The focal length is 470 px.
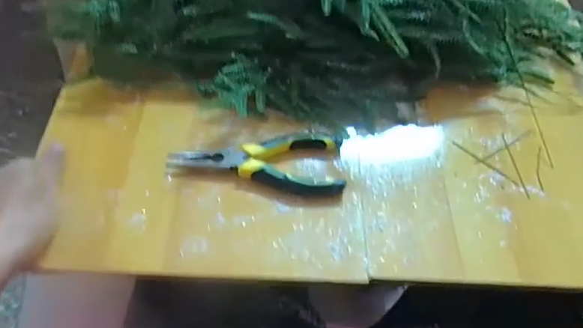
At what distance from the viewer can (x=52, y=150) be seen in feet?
1.358

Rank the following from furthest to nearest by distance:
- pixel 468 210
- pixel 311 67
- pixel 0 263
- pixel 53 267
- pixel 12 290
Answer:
pixel 12 290, pixel 311 67, pixel 468 210, pixel 53 267, pixel 0 263

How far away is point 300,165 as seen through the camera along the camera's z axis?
16.75 inches

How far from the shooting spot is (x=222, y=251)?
383mm

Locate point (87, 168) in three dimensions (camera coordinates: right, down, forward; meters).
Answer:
(-0.184, 0.004, 0.421)

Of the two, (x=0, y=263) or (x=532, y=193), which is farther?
(x=532, y=193)

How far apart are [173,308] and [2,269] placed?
139 mm

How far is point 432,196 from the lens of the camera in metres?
0.430

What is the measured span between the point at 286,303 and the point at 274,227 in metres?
0.098

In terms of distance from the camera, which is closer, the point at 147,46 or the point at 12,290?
the point at 147,46

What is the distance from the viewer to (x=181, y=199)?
1.341ft

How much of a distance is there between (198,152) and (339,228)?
0.480 ft

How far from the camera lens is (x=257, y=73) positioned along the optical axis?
45.8 centimetres

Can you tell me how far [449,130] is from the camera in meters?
0.473

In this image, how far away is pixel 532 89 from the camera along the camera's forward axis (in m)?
0.510

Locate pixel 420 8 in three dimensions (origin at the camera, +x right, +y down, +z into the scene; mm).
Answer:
(124, -149, 446)

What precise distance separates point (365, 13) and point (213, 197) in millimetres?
206

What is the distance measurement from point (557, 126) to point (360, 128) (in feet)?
0.692

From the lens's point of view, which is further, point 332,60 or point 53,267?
point 332,60

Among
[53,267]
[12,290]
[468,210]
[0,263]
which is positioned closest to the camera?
[0,263]

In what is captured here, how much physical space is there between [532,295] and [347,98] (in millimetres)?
252

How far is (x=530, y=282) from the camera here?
15.55 inches

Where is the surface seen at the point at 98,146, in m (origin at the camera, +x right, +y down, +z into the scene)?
(-0.180, -0.016, 0.436)
